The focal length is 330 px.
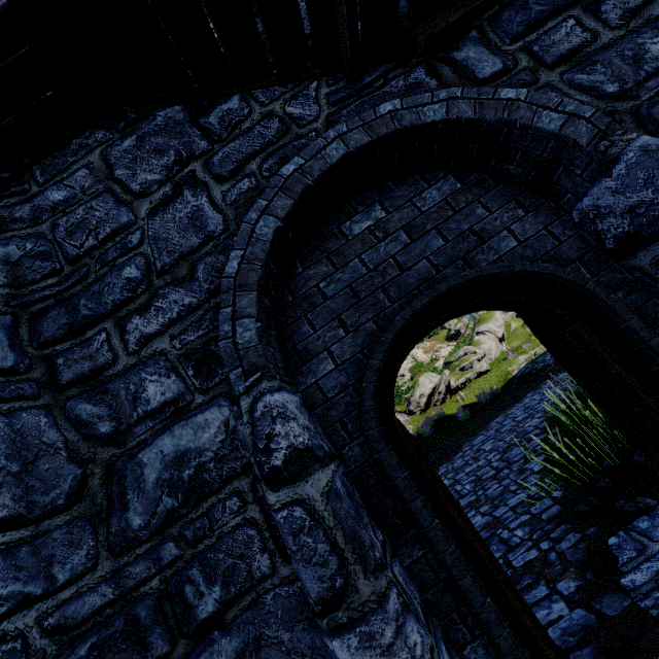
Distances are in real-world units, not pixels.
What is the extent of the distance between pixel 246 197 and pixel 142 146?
1.28 m

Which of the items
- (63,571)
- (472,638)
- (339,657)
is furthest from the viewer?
(472,638)

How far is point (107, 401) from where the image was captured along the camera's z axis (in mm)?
2545

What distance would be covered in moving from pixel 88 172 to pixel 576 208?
443 cm

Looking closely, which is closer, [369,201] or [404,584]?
[404,584]

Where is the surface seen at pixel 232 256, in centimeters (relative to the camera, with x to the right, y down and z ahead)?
(-76, -57, 259)

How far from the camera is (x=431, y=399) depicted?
18.3 m

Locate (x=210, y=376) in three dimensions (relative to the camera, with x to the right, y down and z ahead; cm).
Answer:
(-89, 35, 247)

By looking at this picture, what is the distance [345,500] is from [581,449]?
224 inches

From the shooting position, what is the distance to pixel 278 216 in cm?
261

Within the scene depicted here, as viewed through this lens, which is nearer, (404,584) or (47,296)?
(404,584)

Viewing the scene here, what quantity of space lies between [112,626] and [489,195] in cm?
418

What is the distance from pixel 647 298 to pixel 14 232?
5452mm

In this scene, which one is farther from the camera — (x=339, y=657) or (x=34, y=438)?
(x=34, y=438)

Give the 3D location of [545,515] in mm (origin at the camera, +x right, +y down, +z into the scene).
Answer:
(2977, 2565, 4547)

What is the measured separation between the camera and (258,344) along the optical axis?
2387 mm

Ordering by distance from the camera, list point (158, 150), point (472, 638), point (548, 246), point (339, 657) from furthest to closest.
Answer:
point (158, 150), point (548, 246), point (472, 638), point (339, 657)

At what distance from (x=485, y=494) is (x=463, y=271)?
545 centimetres

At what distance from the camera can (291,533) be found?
6.21 feet

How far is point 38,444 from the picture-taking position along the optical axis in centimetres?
224

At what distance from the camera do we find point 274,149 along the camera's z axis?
2893 millimetres

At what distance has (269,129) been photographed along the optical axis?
2959mm

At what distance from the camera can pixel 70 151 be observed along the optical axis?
328 cm
